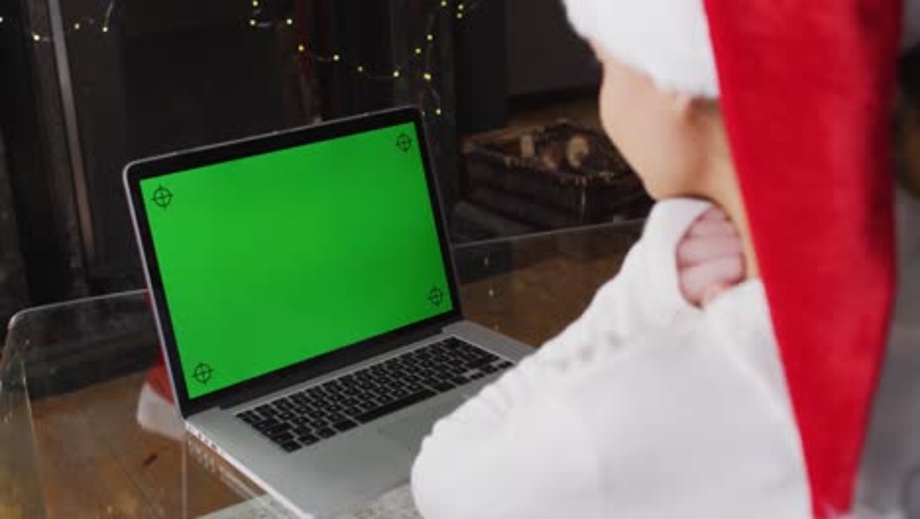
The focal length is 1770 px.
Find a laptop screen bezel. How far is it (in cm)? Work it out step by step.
Location: (254, 150)
Endpoints: (160, 327), (431, 166)
Size in the image = √((431 - 160)² + (327 - 166)²) = 315 px
Real size ≈ 29.8 cm
Distance = focal length · real size / size in the image = 1770 · 29.8 / 315 = 167.4 cm
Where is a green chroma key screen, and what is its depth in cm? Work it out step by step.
Location: (295, 254)
Endpoints: (166, 297), (429, 207)
Size in the image = √((429 - 166)² + (297 - 207)²) = 278 px
Real size ≈ 26.7 cm
Distance = focal length · real size / size in the image = 1770 · 26.7 / 278 = 170.0 cm
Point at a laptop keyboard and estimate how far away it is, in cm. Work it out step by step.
Location: (370, 394)
Endpoints: (256, 429), (508, 360)
Size in the image = √((508 - 256)² + (429 - 360)²) = 261 px
Real size ≈ 24.5 cm
Distance = focal length · real size / size in the image = 1770 · 24.5 / 261 = 166.1 cm
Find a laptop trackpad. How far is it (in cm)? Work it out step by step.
Location: (417, 425)
Endpoints: (390, 439), (460, 400)
Size in the image = √((460 - 390)² + (439 - 400)²) = 80 px
Real size ≈ 7.3 cm
Distance = focal length · real size / size in the image = 1770 · 7.3 / 80 = 161.5 cm
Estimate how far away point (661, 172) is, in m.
1.175
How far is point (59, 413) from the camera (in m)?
1.700
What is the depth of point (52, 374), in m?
1.764
